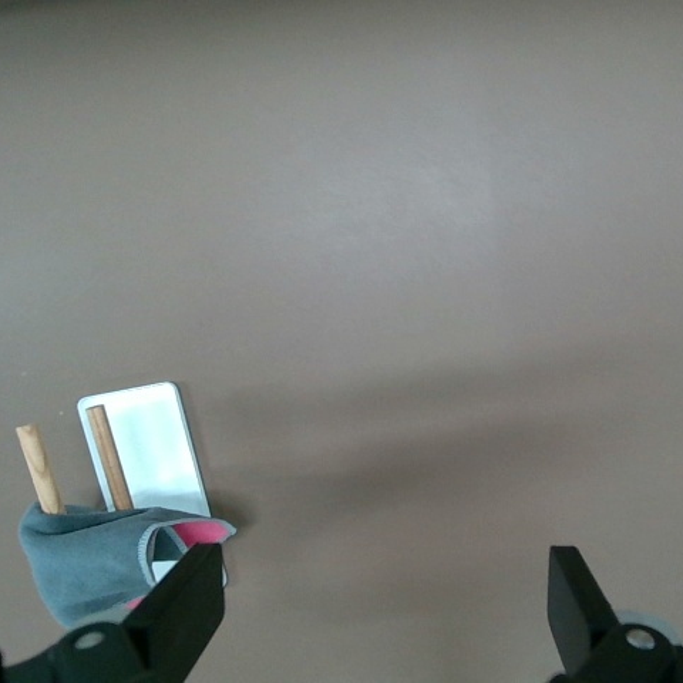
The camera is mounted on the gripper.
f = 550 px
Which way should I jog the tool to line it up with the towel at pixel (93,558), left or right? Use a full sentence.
The towel at pixel (93,558) lies to the gripper's left.
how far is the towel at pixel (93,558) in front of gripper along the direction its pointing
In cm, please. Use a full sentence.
The axial distance from the jaws to the towel at pixel (93,558) is 27.6cm.
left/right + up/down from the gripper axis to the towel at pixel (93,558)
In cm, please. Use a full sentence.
To center the towel at pixel (93,558) on the tool axis, the gripper moves 26.4cm to the left and 13.7cm down.
